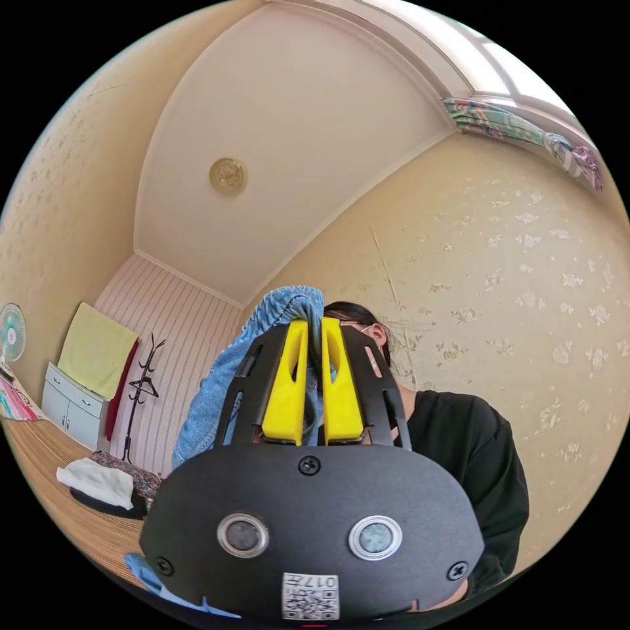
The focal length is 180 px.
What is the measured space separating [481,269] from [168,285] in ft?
12.695

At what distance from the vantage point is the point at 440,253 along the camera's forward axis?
2.654 ft

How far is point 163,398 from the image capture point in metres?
2.045

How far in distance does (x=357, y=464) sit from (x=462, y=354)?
78.5 centimetres

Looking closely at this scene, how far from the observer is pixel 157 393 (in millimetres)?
1960

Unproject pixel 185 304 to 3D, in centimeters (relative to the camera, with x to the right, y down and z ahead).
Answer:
(-229.3, -29.3, 272.6)

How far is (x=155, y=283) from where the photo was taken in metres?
2.389

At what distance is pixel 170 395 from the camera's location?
214.8 centimetres

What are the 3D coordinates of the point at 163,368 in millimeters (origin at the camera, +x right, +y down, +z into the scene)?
(-2332, 703, 2178)

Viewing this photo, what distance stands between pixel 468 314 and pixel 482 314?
61mm

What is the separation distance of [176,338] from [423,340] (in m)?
3.219

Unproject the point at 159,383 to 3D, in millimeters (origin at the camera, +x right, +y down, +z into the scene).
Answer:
(-2360, 914, 2061)

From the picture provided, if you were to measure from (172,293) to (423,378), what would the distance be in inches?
140.99

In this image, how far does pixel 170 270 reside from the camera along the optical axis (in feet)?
8.734

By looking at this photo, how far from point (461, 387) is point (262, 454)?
30.49 inches

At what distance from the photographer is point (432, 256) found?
843 millimetres

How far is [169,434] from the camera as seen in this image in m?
1.925

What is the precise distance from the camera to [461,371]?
577 millimetres
